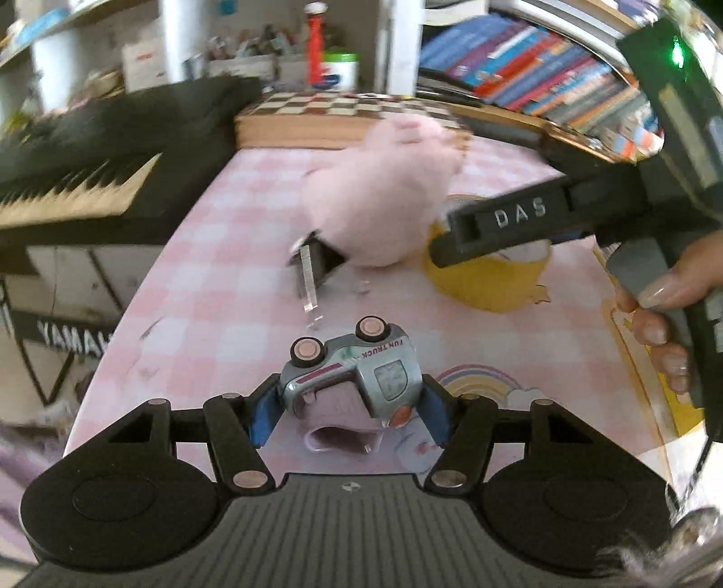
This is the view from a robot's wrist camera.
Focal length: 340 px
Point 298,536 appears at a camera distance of 4.6 cm.
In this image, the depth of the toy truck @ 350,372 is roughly 12.0 cm.
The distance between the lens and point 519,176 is 38.2 cm.
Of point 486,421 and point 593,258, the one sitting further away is point 593,258.
